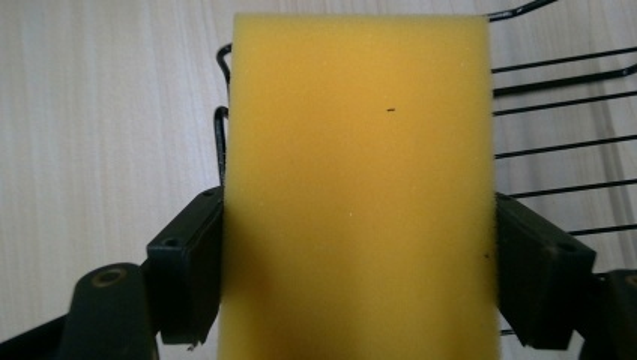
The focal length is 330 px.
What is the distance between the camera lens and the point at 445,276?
0.261ft

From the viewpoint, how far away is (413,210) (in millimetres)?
81

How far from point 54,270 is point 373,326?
197mm

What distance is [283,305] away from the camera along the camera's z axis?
0.08m

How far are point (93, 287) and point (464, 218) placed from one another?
0.08 meters

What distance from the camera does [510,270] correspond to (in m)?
0.08

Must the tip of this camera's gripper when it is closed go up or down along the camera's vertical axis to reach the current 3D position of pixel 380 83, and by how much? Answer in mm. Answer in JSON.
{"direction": "up", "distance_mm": 31}

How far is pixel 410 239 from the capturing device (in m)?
0.08

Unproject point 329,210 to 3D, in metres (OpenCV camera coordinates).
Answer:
(0.003, 0.008, 0.081)

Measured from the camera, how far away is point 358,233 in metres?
0.08

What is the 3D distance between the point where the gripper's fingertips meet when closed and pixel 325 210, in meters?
0.03

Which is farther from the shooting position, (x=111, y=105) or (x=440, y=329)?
(x=111, y=105)

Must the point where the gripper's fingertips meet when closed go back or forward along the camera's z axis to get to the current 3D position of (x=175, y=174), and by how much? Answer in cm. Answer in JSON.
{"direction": "forward", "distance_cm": 7.0}

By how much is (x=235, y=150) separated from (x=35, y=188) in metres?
0.18

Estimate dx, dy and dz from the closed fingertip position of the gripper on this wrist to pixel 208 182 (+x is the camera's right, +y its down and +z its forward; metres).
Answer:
(-0.069, -0.005, 0.068)

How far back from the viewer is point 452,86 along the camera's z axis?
83 millimetres

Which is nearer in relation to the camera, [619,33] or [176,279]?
[176,279]

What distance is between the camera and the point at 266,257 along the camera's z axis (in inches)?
3.16

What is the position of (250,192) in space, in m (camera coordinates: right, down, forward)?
(-0.017, 0.003, 0.082)

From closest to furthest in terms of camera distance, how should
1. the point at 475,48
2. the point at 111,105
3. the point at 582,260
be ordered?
the point at 582,260
the point at 475,48
the point at 111,105

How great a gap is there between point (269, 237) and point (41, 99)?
20.0cm

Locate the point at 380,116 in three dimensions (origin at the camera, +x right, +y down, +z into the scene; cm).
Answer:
(1.6, -1.6, 8.3)

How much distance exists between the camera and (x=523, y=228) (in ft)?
0.24

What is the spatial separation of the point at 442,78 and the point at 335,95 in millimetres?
28

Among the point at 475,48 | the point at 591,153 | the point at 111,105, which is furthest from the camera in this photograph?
the point at 111,105

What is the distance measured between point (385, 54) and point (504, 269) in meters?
0.06
